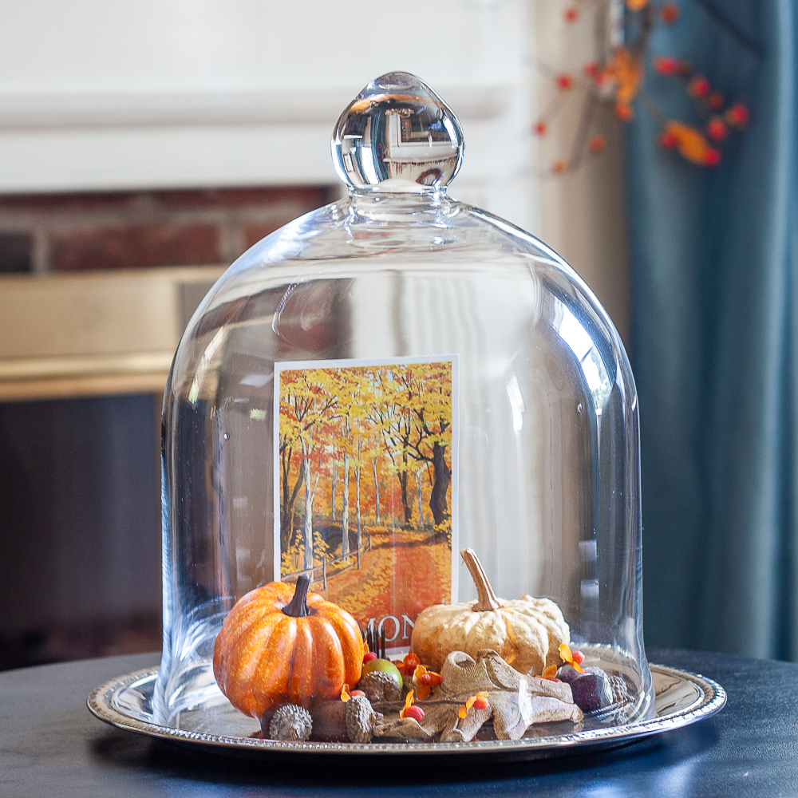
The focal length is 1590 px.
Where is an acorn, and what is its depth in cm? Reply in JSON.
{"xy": [344, 720], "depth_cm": 76.8}
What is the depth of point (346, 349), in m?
0.845
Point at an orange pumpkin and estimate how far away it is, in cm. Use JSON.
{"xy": [285, 649], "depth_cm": 78.6}
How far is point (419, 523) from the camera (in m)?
0.845
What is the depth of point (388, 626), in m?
0.847
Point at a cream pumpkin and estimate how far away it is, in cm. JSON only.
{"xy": [492, 628], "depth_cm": 80.6}
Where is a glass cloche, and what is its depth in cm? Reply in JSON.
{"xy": [399, 469], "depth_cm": 83.5}
